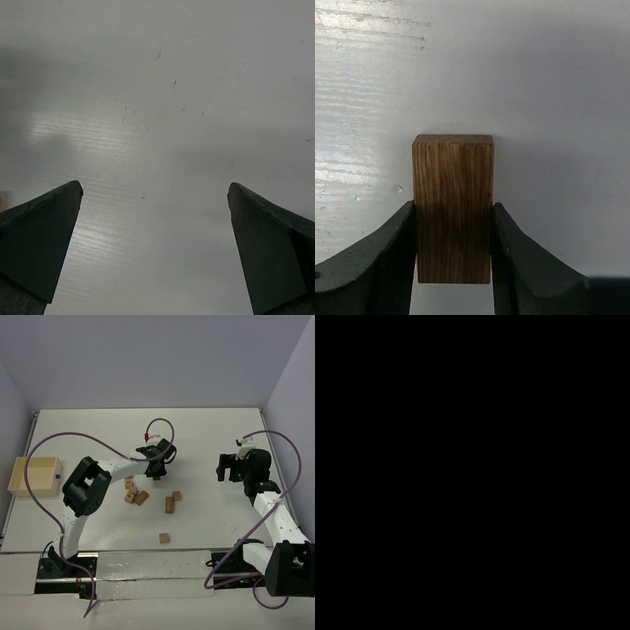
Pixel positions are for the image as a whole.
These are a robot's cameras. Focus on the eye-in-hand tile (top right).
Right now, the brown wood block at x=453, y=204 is 1.4 cm from the gripper tips.
